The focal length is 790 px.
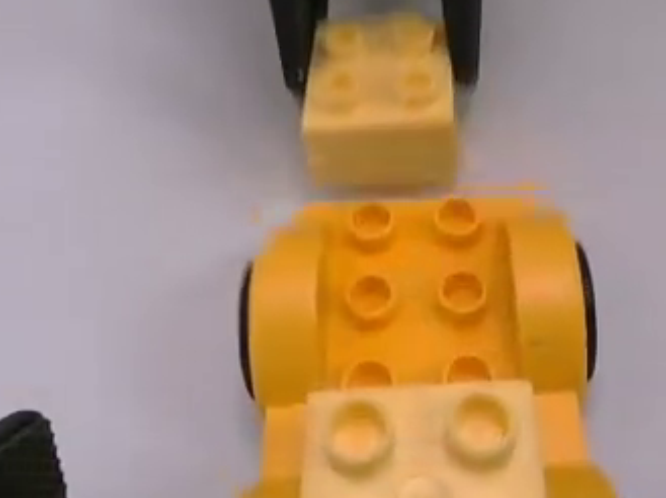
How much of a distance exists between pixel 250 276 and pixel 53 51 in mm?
113

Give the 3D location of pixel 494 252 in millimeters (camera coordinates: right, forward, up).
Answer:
(30, 145, -1)

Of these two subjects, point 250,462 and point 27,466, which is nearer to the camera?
point 27,466

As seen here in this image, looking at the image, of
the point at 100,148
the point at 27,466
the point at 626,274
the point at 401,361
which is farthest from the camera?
the point at 100,148

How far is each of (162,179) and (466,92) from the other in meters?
0.079

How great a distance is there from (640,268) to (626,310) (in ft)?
0.037

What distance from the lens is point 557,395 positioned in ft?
0.429

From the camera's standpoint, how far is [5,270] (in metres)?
0.186

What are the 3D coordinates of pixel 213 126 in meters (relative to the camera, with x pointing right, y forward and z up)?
(-0.030, 0.204, 0.031)

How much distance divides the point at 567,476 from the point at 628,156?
9.4 centimetres

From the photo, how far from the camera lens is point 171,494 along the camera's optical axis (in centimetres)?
15.2

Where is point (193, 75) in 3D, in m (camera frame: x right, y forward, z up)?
(-0.037, 0.215, 0.047)

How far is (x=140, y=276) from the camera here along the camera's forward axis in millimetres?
180

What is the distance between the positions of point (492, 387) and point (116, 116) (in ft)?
0.446

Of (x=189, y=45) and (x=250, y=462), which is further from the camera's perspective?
(x=189, y=45)

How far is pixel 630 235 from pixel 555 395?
0.055 meters

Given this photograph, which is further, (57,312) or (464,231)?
(57,312)

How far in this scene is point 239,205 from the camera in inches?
7.40

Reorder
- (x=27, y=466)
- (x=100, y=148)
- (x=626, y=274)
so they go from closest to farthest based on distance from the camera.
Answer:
(x=27, y=466), (x=626, y=274), (x=100, y=148)

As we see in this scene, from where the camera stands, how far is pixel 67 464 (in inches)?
6.22

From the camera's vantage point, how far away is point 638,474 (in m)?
0.141

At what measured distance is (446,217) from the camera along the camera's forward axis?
0.500 ft

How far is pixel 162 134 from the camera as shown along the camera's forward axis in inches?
8.02
